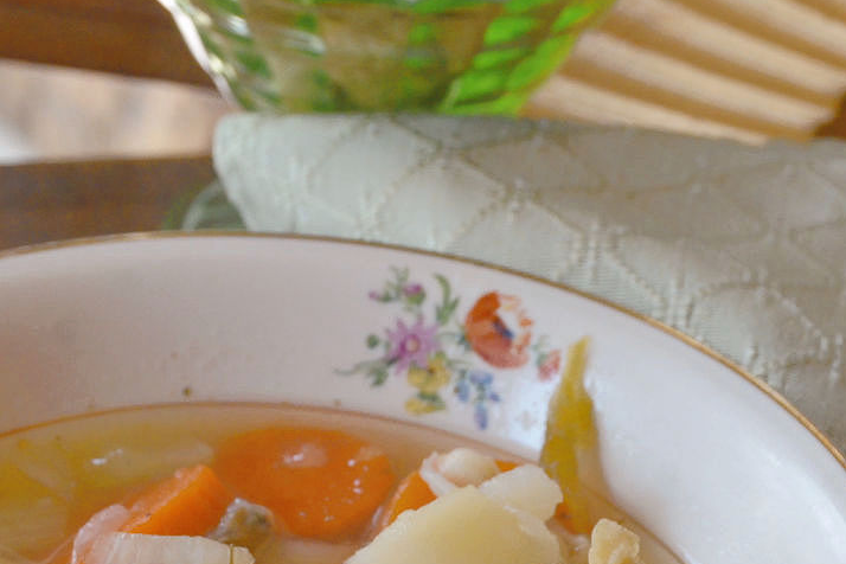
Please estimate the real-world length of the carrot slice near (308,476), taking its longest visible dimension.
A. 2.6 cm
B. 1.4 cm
A
